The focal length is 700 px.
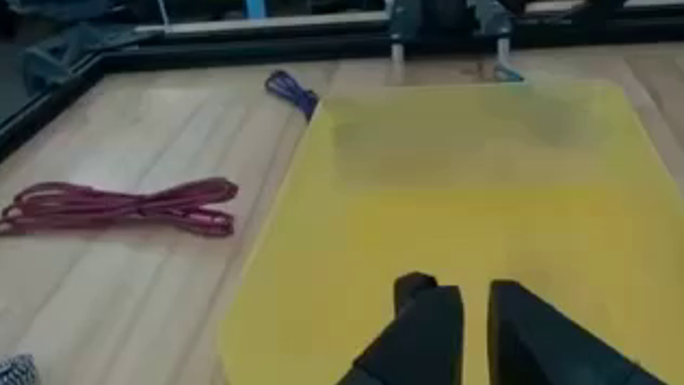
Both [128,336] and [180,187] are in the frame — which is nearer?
[128,336]

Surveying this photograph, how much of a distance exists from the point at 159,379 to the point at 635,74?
1.587 feet

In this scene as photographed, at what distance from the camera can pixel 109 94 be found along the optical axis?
0.713 meters

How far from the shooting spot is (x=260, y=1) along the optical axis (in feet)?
7.832

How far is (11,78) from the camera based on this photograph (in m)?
3.557

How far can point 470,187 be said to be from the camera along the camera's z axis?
1.519 feet

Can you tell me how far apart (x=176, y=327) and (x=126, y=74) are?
0.458 metres

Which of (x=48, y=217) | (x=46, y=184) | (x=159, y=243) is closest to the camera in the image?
(x=159, y=243)

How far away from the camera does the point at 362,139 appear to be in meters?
0.456

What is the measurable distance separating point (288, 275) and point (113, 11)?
3.644 m

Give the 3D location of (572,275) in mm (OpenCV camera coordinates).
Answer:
(123, 45, 363)

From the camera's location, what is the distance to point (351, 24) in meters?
0.781

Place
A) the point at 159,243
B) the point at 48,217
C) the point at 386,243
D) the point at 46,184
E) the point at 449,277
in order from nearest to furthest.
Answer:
the point at 449,277 → the point at 386,243 → the point at 159,243 → the point at 48,217 → the point at 46,184

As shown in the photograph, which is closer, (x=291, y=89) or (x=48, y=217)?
(x=48, y=217)

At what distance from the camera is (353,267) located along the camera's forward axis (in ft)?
1.301

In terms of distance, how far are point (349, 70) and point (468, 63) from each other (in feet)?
0.389

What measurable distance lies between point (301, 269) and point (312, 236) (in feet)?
0.106

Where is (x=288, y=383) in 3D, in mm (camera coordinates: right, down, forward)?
(-19, 72, 267)

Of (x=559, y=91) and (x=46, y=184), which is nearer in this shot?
(x=559, y=91)

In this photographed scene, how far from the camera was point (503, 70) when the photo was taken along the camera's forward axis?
0.654 meters

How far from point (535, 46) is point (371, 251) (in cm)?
39.6

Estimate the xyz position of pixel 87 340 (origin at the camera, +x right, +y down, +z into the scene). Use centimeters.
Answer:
(-12.8, 7.6, 37.3)

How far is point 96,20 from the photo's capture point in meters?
3.737
